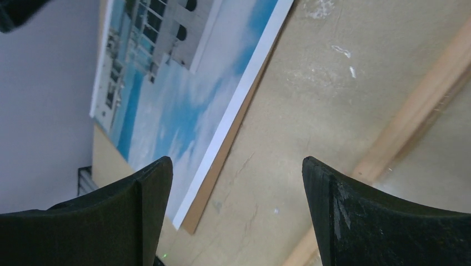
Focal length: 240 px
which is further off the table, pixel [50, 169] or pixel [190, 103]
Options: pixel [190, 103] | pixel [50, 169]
pixel [50, 169]
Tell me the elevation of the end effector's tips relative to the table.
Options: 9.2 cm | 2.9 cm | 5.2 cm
9.2 cm
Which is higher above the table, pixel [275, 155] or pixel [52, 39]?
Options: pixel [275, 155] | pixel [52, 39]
pixel [52, 39]
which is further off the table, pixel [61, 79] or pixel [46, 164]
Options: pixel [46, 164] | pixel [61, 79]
pixel [46, 164]
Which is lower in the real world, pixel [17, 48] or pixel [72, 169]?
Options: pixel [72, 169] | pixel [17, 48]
pixel [72, 169]
